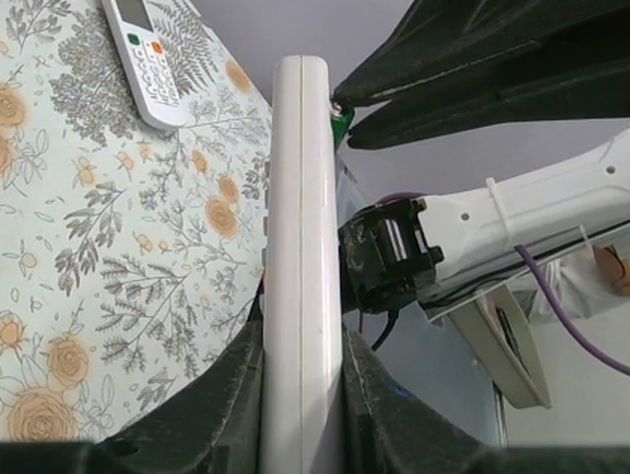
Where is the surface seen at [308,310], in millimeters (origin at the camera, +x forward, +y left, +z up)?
(121, 1, -15)

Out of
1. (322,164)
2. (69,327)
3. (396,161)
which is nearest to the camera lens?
(322,164)

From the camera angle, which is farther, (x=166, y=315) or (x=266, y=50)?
(x=266, y=50)

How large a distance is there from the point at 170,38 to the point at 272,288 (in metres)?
0.521

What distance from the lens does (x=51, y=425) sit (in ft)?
1.030

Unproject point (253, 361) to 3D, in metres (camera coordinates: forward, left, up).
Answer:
(0.112, 0.012, -0.024)

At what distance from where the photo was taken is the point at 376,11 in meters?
0.687

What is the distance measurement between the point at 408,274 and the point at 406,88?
33.5cm

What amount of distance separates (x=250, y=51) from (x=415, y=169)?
266 millimetres

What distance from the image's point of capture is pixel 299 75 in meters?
0.166

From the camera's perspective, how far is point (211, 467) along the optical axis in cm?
6.2

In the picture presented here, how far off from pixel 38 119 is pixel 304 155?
31.8cm

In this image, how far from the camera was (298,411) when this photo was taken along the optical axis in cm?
10.7

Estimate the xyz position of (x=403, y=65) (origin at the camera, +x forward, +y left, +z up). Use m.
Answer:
(0.159, -0.024, 0.045)

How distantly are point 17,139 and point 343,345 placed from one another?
33.3 centimetres

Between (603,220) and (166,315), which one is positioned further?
(603,220)

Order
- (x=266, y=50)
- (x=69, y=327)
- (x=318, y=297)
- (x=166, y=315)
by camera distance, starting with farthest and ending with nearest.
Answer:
(x=266, y=50) → (x=166, y=315) → (x=69, y=327) → (x=318, y=297)

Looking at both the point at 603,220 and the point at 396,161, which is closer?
the point at 603,220

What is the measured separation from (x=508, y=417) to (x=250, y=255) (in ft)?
2.284

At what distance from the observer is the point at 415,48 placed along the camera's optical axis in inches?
6.51

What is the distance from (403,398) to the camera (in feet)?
0.307

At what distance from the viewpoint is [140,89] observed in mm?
479

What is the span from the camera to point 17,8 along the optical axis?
0.426m
